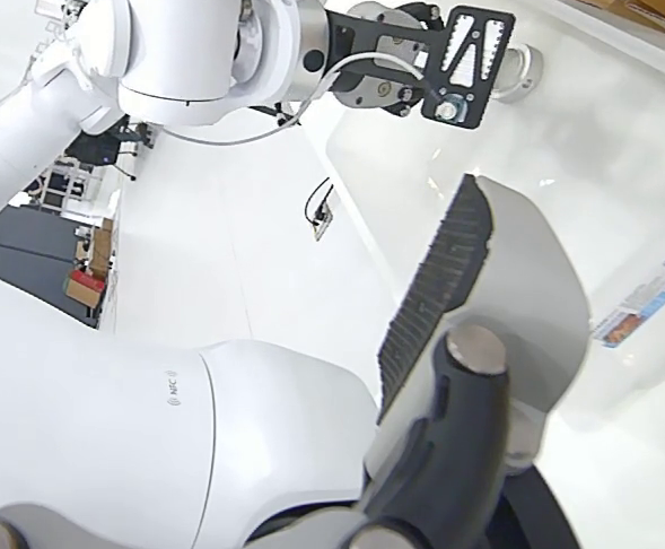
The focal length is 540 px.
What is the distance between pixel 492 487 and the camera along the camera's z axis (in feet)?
0.250

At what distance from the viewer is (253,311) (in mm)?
2575

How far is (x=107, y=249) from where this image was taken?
15.964ft

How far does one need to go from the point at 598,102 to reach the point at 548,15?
104 mm

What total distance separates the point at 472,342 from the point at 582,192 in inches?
14.64

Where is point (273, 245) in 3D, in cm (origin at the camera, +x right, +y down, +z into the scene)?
(-29.6, -12.4, 254.8)

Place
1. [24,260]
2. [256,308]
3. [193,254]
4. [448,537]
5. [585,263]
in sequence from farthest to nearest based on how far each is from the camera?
[24,260], [193,254], [256,308], [585,263], [448,537]

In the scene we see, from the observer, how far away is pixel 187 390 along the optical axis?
505mm

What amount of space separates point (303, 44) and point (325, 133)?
0.398m

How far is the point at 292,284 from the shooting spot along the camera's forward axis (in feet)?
7.586

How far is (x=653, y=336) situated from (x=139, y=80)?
34.4cm

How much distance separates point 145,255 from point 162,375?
13.151ft

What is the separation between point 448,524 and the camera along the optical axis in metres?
0.071

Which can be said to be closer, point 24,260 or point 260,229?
point 260,229

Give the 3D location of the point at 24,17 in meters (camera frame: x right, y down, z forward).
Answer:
(-3.818, -3.172, 5.762)

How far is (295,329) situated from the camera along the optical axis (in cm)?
222.8

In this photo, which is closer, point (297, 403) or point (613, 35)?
point (613, 35)

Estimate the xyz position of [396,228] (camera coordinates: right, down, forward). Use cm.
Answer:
(5.9, -4.6, 58.5)

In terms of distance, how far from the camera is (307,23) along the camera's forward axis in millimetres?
340

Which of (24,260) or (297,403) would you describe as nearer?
(297,403)

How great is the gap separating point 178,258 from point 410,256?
3283mm

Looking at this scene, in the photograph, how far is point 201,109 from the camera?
33.3 centimetres

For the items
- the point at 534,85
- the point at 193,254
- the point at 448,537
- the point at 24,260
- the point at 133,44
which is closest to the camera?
the point at 448,537
